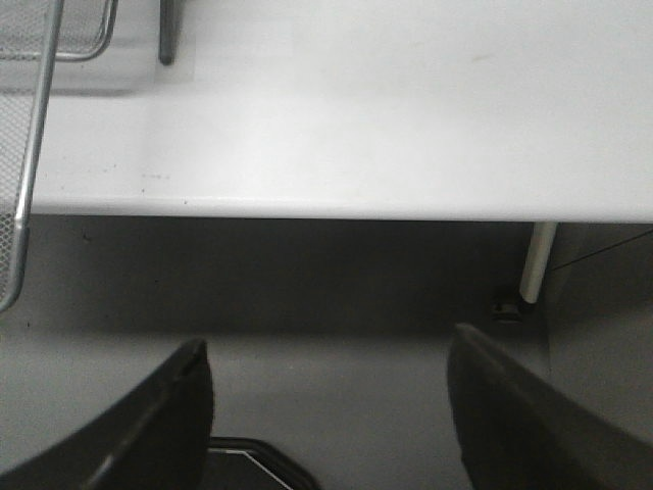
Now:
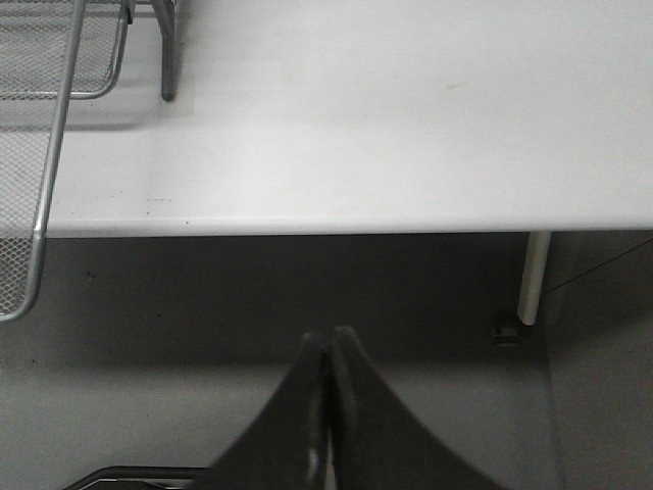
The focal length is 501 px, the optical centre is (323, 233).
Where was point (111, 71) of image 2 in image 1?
[103, 31]
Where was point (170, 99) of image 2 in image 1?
[169, 63]
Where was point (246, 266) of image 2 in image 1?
[245, 234]
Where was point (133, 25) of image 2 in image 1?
out of view
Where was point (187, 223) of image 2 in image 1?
[186, 202]
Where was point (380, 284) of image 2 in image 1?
[381, 256]
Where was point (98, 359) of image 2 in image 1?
[94, 324]
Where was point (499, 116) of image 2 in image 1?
[529, 94]
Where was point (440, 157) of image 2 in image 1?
[462, 137]
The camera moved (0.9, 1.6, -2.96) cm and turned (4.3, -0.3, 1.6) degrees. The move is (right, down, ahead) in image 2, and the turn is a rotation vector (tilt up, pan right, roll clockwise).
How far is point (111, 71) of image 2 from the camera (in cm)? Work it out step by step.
Same point in image 1: (103, 31)
Lens distortion: small
Corrected for the turn = (103, 31) rotated by (-4.3, 0.3, -1.6) degrees = (107, 80)
Shift in y = 80 - 71 = 9 px, too small to triangulate
Estimated depth: about 37.2 cm
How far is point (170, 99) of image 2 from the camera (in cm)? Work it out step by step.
Same point in image 1: (169, 63)
Lens distortion: small
Corrected for the turn = (169, 63) rotated by (-4.3, 0.3, -1.6) degrees = (171, 108)
Shift in y = 108 - 99 = 9 px, too small to triangulate
Estimated depth: about 42.7 cm
